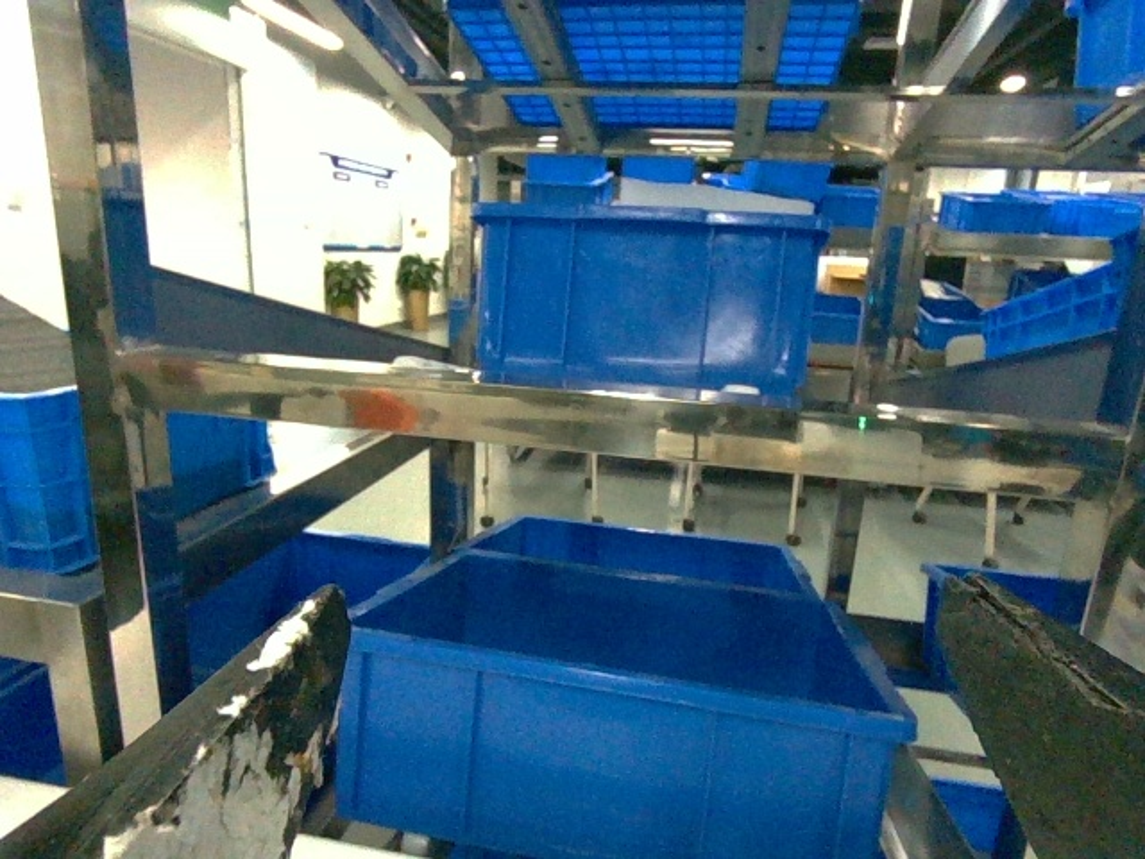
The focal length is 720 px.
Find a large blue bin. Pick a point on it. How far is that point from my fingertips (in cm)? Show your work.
Where the fingertips would meet: at (653, 605), depth ≈ 10.0 cm
Large blue bin: at (712, 559), depth ≈ 118.3 cm
Forward = object depth - fingertip depth = 118.3 - 10.0 = 108.3 cm
Right of the fingertips ≈ 19.3 cm
Down from the fingertips ≈ 17.0 cm
Total distance = √(forward² + right² + down²) = √(108.3² + 19.3² + 17.0²) = 111.3 cm
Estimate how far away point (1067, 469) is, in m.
0.387
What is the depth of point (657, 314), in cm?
70.3
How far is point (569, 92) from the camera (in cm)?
86.8
